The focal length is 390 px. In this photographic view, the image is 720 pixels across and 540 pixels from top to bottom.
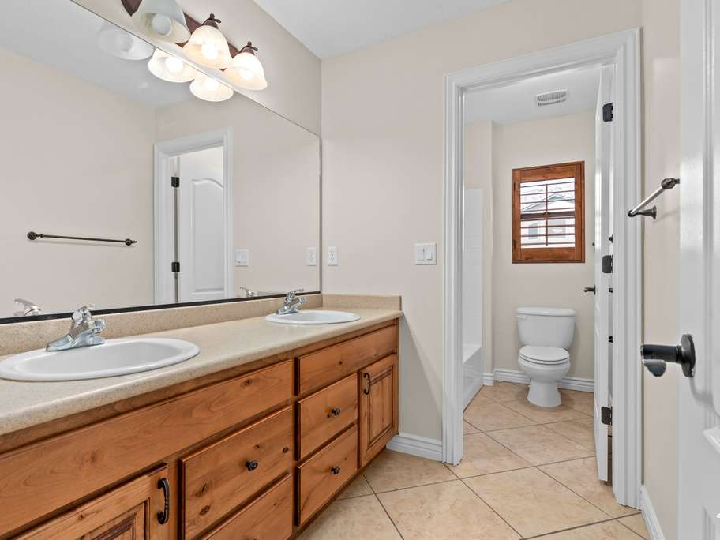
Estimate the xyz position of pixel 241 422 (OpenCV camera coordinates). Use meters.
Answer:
(-0.34, 0.43, 1.09)

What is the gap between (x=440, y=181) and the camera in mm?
2056

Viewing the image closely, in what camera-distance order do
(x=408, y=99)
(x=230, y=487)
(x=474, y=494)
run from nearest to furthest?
1. (x=230, y=487)
2. (x=474, y=494)
3. (x=408, y=99)

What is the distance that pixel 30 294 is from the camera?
1.11 metres

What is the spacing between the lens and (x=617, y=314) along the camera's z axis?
168 centimetres

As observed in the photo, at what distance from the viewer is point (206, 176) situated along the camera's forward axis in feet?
5.71

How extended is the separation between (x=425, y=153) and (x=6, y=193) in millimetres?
1752

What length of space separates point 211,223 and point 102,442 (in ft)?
3.88

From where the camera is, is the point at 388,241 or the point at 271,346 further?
the point at 388,241

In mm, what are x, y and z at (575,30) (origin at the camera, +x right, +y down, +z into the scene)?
(977, -1090, 1789)

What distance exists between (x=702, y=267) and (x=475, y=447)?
2.02 meters

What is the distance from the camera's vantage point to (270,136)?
2.09m

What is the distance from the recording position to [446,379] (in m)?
2.05

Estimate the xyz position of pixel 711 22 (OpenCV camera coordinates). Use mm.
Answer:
(424, -299, 480)

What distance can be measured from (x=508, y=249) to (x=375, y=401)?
88.7 inches

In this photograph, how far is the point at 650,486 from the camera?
153 cm

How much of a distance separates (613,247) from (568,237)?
5.74 ft

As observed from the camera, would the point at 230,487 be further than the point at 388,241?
No

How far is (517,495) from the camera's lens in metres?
1.75

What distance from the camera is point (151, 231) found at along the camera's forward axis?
1455 mm

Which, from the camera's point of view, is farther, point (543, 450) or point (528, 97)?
point (528, 97)

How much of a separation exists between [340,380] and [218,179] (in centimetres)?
109

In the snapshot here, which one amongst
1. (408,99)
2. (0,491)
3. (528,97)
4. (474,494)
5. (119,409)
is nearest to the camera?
(0,491)
